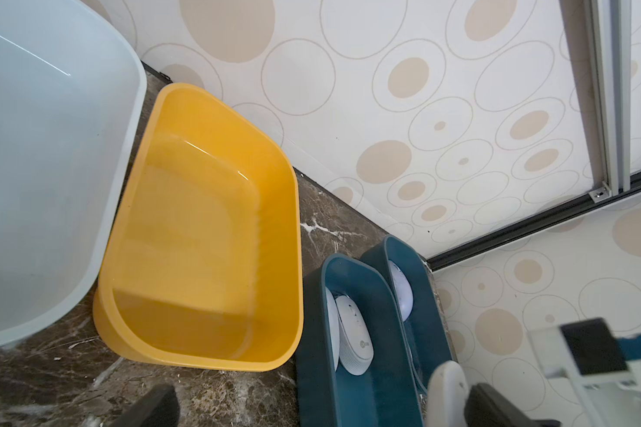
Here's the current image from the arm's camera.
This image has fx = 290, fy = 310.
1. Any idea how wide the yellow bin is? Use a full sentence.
The yellow bin is roughly 16.3 centimeters across.
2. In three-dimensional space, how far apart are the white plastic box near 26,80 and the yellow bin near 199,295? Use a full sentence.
As the crow flies, the white plastic box near 26,80 to the yellow bin near 199,295 is 21.4 centimeters.
